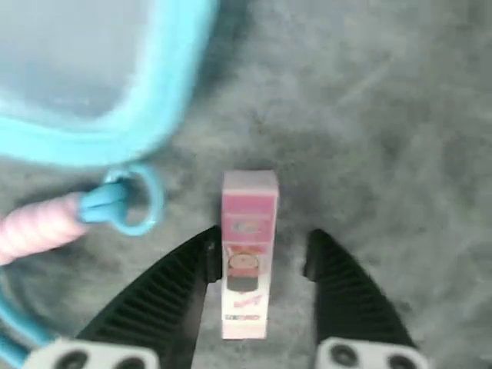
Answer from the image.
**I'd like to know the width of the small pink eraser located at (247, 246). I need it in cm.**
1.6cm

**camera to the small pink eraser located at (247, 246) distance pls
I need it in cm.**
11.2cm

